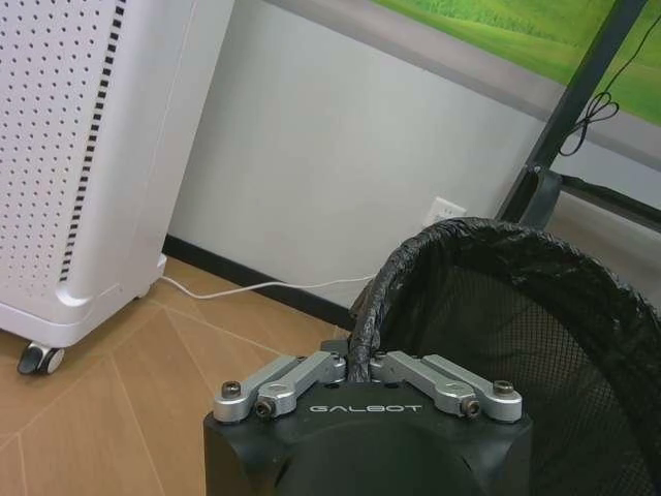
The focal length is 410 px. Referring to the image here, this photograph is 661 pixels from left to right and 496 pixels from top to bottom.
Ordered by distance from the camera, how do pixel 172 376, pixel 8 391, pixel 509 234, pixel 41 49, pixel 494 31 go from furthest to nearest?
pixel 494 31 → pixel 172 376 → pixel 8 391 → pixel 41 49 → pixel 509 234

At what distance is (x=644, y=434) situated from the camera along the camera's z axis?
9.31 inches

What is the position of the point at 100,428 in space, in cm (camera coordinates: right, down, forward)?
(-32.8, 24.8, 56.7)

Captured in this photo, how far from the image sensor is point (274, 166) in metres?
1.013

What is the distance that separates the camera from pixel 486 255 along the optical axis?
0.822 feet

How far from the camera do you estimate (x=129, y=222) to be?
627mm

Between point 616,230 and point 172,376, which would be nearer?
point 172,376

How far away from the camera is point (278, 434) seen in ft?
0.406

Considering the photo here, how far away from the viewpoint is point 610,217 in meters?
0.983

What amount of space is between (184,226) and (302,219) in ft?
1.045

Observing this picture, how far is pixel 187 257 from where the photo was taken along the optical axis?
1094 mm

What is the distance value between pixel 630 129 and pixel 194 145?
1.031 meters

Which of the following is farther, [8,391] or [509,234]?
[8,391]

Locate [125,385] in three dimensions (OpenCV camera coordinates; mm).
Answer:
(-335, 215, 651)

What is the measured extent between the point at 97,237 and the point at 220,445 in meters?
0.530

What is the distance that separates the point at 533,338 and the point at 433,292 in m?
0.082

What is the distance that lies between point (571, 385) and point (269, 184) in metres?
0.869

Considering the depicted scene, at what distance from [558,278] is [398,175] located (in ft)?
2.512

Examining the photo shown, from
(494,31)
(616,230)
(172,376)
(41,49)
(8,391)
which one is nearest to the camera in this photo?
(41,49)

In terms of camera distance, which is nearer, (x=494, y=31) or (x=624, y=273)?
(x=494, y=31)

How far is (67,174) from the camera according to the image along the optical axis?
510 mm

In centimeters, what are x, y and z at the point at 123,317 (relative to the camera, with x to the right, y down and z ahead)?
(-41.6, 12.9, 80.1)

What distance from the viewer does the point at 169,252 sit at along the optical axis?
3.587ft
